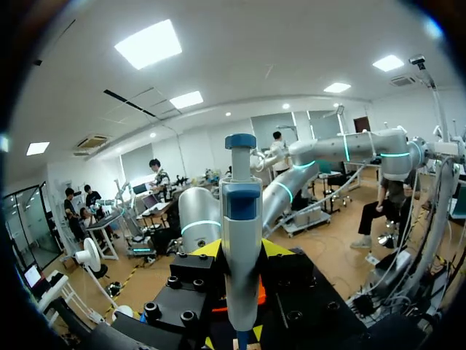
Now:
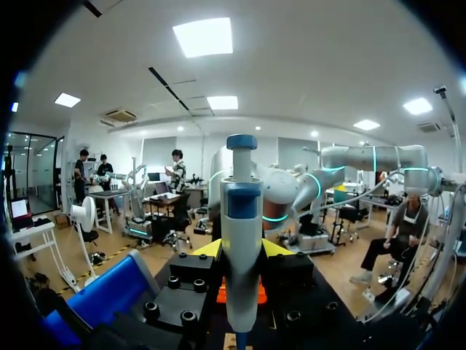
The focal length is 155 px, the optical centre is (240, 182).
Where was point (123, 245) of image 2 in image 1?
[132, 267]
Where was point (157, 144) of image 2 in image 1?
[135, 155]
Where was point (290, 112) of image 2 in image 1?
[257, 92]
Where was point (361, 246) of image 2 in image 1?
[356, 209]
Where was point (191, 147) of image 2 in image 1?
[168, 149]
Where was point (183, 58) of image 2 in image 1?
[134, 71]
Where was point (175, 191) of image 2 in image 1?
[164, 199]
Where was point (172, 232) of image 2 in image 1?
[172, 241]
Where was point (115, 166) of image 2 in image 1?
[101, 191]
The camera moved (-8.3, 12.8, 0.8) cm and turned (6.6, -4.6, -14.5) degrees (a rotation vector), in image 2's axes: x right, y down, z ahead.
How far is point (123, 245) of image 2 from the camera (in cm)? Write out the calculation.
In image 1: (132, 267)
Lens distortion: too large to triangulate
Depth by eye ≈ 182.2 cm
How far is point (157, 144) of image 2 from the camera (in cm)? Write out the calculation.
In image 1: (135, 155)
Lens distortion: too large to triangulate
Depth by eye ≈ 530.7 cm
